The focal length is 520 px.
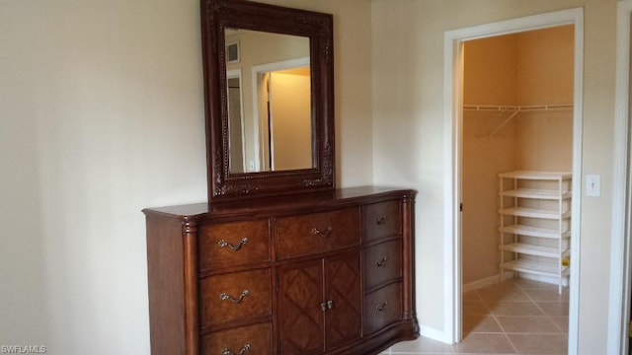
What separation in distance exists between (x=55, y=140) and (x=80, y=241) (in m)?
0.49

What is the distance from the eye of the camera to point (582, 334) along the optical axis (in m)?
2.92

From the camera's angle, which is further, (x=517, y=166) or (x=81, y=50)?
(x=517, y=166)

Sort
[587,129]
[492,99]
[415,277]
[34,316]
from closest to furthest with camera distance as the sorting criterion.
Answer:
[34,316], [587,129], [415,277], [492,99]

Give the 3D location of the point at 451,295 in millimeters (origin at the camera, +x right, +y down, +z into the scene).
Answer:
(916, 796, 3500)

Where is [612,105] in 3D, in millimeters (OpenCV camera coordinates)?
(1548, -379, 2707)

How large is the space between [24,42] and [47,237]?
868 mm

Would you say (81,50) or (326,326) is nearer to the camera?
(81,50)

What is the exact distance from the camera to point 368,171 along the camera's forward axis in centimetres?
385

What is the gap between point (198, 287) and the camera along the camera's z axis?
2.46 m

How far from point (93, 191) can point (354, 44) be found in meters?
2.07

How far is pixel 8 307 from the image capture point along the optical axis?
2260 millimetres

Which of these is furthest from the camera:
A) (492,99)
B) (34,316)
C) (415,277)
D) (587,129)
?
(492,99)

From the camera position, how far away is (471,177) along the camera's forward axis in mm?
4703

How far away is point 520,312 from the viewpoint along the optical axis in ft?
13.5

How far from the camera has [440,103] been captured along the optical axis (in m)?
3.43

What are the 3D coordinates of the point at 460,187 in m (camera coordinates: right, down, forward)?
(0.97, 0.07, 3.48)

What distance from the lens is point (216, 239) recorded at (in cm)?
251

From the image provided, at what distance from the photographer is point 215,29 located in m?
2.88

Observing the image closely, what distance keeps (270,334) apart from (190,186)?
2.99ft

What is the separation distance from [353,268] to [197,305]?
105 cm

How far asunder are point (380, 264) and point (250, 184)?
1003 mm

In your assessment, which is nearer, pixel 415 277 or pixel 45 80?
pixel 45 80
